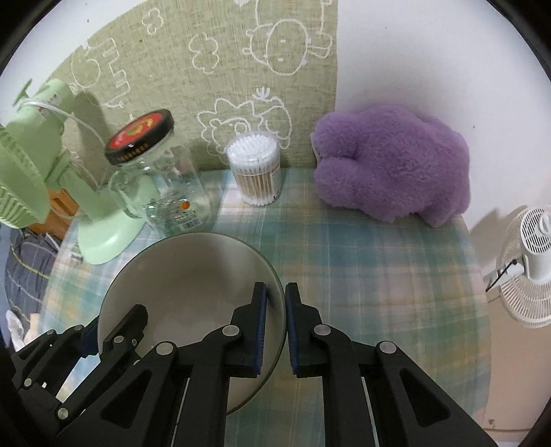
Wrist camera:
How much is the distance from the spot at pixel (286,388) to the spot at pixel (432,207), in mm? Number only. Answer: 248
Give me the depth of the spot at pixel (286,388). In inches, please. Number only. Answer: 6
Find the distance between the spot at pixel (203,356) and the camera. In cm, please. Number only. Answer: 6
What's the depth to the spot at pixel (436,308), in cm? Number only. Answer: 17
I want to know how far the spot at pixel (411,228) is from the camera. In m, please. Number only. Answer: 0.22
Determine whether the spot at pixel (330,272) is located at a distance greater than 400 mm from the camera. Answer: no
